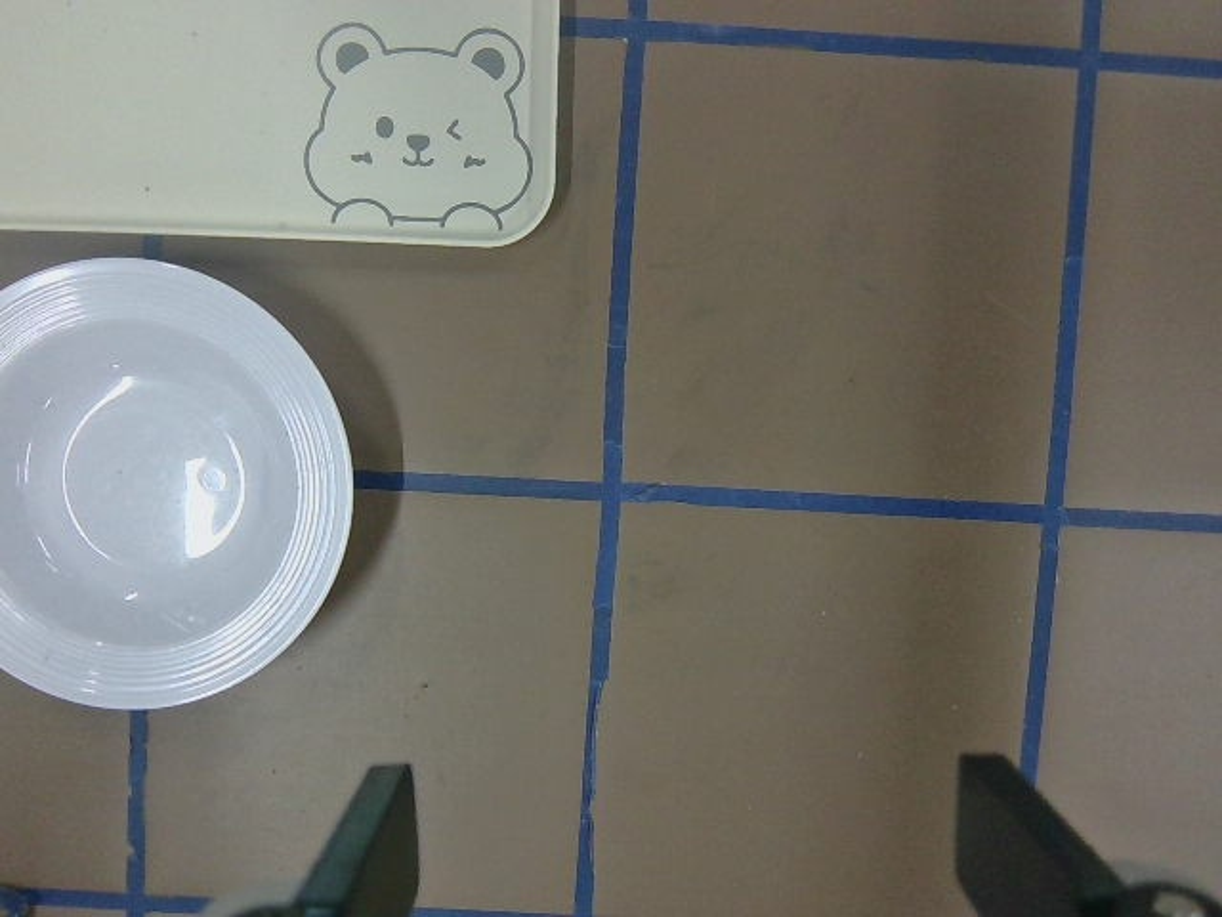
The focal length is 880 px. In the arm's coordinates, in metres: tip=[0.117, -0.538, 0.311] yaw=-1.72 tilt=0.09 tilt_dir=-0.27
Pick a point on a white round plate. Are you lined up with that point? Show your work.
White round plate: at (176, 463)
Where the gripper would land: (634, 562)
Gap right in the image ≈ -0.239 m
Gap up in the image ≈ 0.057 m
Image right, in the arm's axes = (cos(yaw), sin(yaw)) = (cos(-1.72), sin(-1.72)) = (-0.149, -0.989)
Image up, in the arm's axes = (-sin(yaw), cos(yaw)) = (0.989, -0.149)
Move = gap right × image right + gap up × image up = -0.239 × (-0.149, -0.989) + 0.057 × (0.989, -0.149) = (0.092, 0.228) m
Target = tip + move = (0.117, -0.538) + (0.092, 0.228) = (0.209, -0.310) m
Distance to move = √(0.092² + 0.228²) = 0.246 m
Lined up (within 0.02 m)? 0.246 ≥ 0.02, so no
